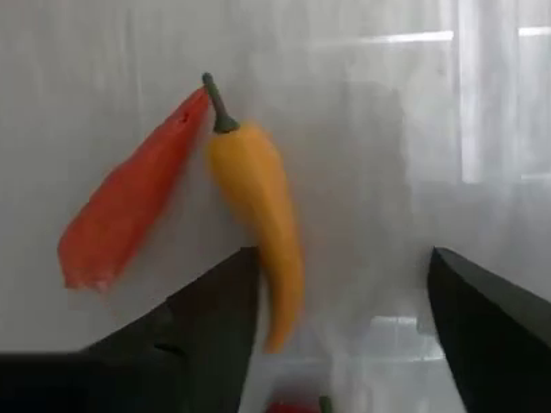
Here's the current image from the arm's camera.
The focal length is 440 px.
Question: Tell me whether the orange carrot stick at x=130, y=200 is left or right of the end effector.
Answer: left

